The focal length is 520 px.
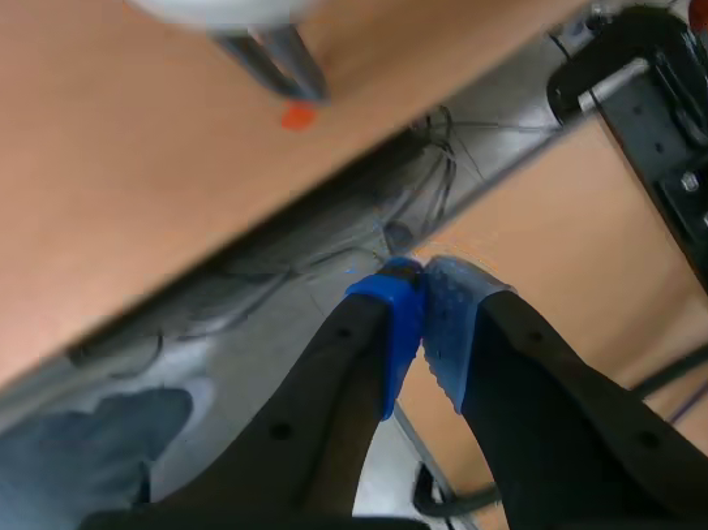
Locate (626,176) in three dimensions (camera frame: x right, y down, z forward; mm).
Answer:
(198, -65, 362)

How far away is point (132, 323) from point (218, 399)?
638mm

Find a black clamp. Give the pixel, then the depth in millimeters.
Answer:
(621, 57), 373 millimeters

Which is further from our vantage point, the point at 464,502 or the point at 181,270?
the point at 181,270

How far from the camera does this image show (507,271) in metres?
0.38

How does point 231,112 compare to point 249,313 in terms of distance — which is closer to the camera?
point 231,112

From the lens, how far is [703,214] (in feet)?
1.12

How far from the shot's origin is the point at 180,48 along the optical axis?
40.0 centimetres

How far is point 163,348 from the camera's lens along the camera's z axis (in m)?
1.19

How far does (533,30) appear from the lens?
0.38 metres

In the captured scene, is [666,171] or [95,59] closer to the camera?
[666,171]

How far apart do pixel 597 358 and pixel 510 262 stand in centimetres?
9.8

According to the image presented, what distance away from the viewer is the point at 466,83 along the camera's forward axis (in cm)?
38.7

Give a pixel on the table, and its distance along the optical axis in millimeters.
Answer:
[125, 136], 411 millimeters

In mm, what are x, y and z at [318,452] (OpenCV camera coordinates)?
(-5, 24, 67)

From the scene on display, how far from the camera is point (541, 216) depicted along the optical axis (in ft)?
1.22

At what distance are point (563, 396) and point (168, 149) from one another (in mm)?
394

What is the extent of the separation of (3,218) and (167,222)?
136mm

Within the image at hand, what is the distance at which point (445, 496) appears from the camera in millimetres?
397
